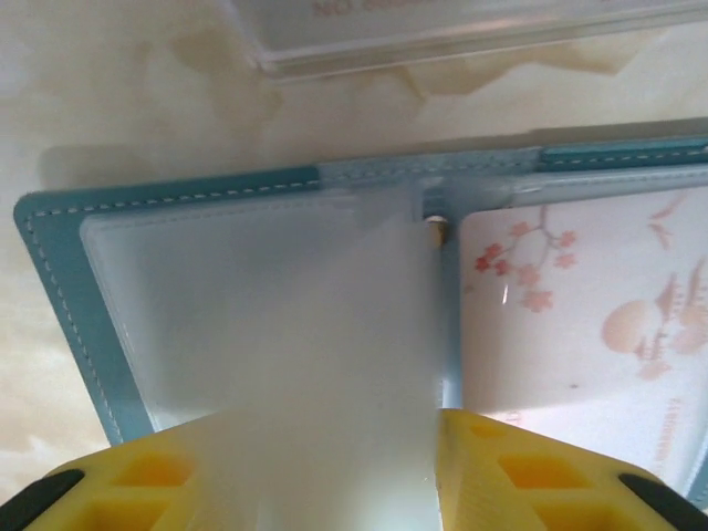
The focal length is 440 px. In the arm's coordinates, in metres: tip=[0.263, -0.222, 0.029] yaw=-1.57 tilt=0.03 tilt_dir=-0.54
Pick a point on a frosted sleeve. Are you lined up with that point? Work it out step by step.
Frosted sleeve: pixel (299, 332)
Spot straight below the gripper: (349, 387)
Gap right in the image ≈ -0.012 m
Gap up in the image ≈ 0.016 m
Image right, in the arm's axes = (cos(yaw), sin(yaw)) = (cos(-1.57), sin(-1.57)) = (0.001, -1.000)
Image up, in the arm's axes = (-sin(yaw), cos(yaw)) = (1.000, 0.001)
Move = gap right · image right + gap up · image up = -0.012 · (0.001, -1.000) + 0.016 · (1.000, 0.001) = (0.016, 0.012) m
New position = tip + move = (0.263, -0.222) + (0.016, 0.012) = (0.279, -0.210) m
Length of the move = √(0.016² + 0.012²) = 0.02000 m
Lined up (within 0.02 m)? 0.02000 ≥ 0.02, so no
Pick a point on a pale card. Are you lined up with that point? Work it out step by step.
Pale card: pixel (597, 321)
Spot straight below the gripper: (349, 387)
Gap right in the image ≈ 0.055 m
Gap up in the image ≈ 0.021 m
Image right, in the arm's axes = (cos(yaw), sin(yaw)) = (cos(-1.57), sin(-1.57)) = (0.001, -1.000)
Image up, in the arm's axes = (-sin(yaw), cos(yaw)) = (1.000, 0.001)
Move = gap right · image right + gap up · image up = 0.055 · (0.001, -1.000) + 0.021 · (1.000, 0.001) = (0.021, -0.055) m
New position = tip + move = (0.263, -0.222) + (0.021, -0.055) = (0.284, -0.277) m
Length of the move = √(0.021² + (-0.055)²) = 0.059 m
Lined up (within 0.02 m)? 0.059 ≥ 0.02, so no
